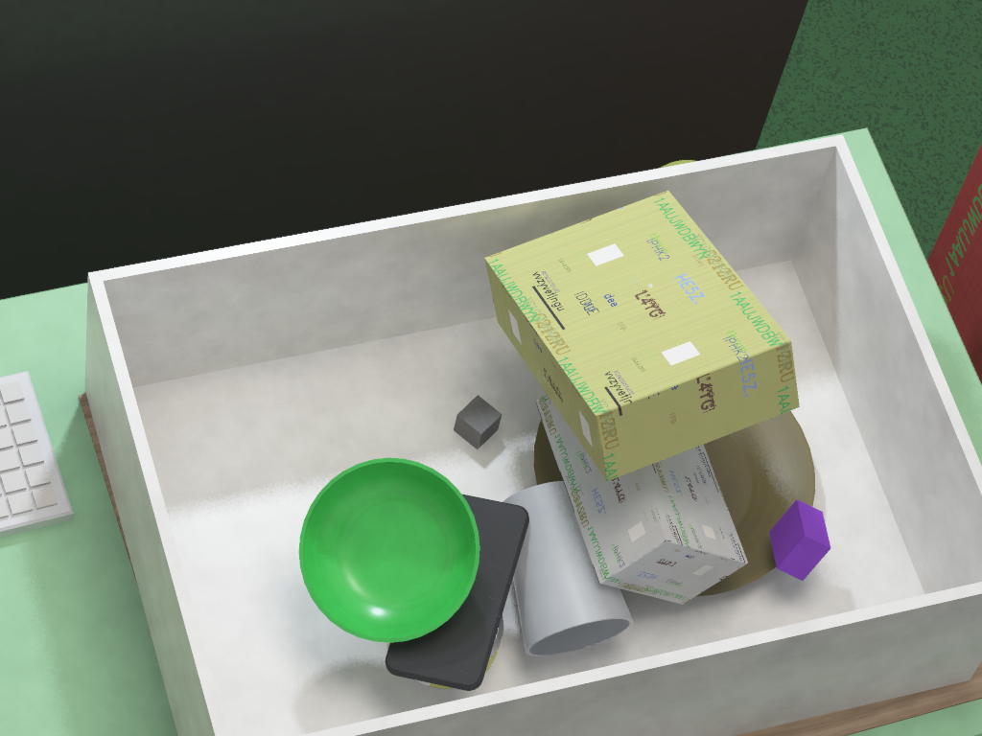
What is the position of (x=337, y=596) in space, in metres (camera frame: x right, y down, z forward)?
(-0.113, 0.168, 2.254)

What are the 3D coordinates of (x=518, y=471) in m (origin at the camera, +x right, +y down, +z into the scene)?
(0.021, 0.081, 2.405)

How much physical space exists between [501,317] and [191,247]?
50.4cm

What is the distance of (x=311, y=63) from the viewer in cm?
256.5

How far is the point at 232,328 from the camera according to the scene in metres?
2.365

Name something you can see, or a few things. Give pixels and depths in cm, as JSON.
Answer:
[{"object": "box", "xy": [642, 334], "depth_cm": 221.9}, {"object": "cup", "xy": [561, 580], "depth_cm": 226.7}]

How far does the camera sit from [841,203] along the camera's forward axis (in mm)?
2407

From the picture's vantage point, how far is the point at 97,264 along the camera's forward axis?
8.963 ft

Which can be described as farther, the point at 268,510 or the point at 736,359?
the point at 268,510

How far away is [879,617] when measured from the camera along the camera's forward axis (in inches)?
86.30

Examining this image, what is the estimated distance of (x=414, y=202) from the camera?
9.221 feet

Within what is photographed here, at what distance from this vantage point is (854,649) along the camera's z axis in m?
2.233

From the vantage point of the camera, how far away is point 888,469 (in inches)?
95.22

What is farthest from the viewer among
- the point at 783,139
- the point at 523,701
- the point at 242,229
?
the point at 783,139

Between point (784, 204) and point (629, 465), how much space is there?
0.353 meters

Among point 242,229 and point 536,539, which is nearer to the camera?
point 536,539

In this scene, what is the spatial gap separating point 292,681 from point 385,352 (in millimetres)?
298

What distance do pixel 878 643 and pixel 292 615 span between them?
0.439 m
